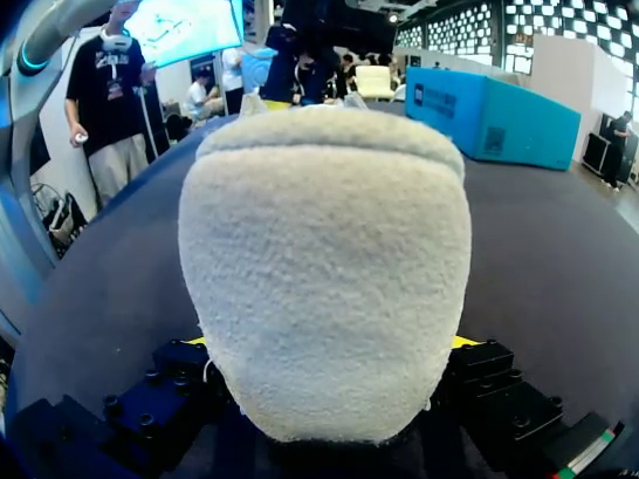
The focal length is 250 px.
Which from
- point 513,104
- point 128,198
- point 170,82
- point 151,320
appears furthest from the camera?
point 170,82

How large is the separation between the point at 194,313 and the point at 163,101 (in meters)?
3.895

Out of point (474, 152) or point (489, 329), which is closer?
point (489, 329)

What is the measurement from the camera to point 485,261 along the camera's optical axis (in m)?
0.163

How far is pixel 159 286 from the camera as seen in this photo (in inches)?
6.67

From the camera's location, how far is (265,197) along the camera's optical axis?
0.146 feet

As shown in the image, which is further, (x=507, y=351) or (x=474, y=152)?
(x=474, y=152)

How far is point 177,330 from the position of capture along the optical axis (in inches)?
5.42

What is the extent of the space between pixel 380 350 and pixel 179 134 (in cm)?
394.9

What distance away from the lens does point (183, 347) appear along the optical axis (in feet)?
0.235

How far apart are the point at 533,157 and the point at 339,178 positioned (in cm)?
48.7

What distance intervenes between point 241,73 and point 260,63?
1.107 feet

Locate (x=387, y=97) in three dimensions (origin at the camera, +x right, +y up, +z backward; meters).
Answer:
(0.752, 1.609, -2.382)

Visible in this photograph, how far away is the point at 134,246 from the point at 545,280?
1.311ft

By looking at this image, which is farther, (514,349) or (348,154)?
(514,349)

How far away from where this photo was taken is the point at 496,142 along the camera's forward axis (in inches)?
11.75

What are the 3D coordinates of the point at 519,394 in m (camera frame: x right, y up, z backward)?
(0.057, -0.046, -0.043)

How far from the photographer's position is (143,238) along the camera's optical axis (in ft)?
0.739

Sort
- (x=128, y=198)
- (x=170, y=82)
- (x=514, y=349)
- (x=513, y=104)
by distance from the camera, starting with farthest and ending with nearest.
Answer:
1. (x=170, y=82)
2. (x=128, y=198)
3. (x=513, y=104)
4. (x=514, y=349)

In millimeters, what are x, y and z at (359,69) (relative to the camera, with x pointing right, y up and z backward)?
(450, 2033, -2414)

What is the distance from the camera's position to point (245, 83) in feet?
8.501

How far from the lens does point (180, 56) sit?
1182 mm
